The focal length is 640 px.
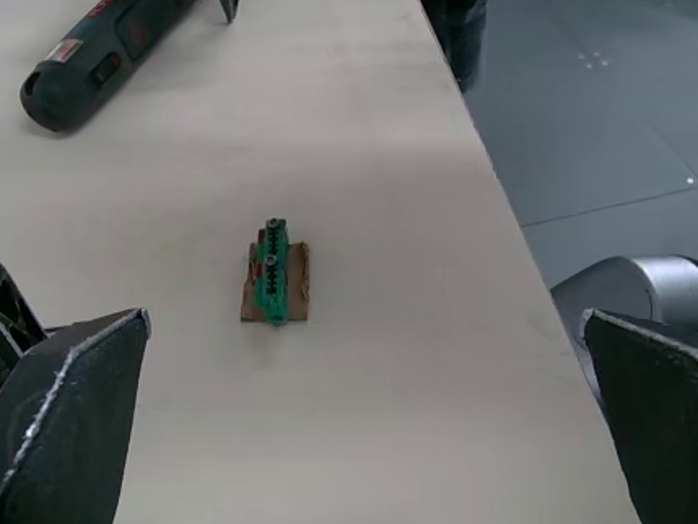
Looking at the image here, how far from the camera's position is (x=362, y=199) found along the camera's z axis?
0.301 m

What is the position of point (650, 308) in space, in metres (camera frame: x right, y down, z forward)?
(0.175, 0.027, 0.381)

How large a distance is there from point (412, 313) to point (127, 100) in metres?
0.210

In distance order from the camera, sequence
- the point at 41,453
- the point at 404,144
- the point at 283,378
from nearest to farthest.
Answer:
1. the point at 41,453
2. the point at 283,378
3. the point at 404,144

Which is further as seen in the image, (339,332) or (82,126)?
(82,126)

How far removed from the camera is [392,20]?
39.6 centimetres

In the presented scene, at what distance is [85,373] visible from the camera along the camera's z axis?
73 millimetres

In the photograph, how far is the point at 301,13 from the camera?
405 millimetres

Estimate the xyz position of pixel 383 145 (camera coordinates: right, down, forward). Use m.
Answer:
(0.016, -0.058, 0.324)

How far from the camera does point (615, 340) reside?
9.3cm

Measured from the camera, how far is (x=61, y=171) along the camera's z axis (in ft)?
1.058

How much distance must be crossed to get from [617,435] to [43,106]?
12.51 inches

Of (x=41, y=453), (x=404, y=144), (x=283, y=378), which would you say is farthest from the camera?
(x=404, y=144)

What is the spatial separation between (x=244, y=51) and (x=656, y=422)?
0.348 m

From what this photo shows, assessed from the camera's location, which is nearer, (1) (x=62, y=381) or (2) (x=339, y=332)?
(1) (x=62, y=381)

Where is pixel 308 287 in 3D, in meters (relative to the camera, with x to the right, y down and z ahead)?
(-0.017, 0.010, 0.267)

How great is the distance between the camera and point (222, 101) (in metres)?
0.352

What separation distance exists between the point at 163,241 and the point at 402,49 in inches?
7.19

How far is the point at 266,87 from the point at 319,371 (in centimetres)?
18.4

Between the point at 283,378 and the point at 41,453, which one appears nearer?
the point at 41,453

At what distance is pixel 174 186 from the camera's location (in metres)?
0.312

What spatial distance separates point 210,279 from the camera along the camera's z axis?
0.274 metres

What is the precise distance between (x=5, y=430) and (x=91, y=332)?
0.065ft
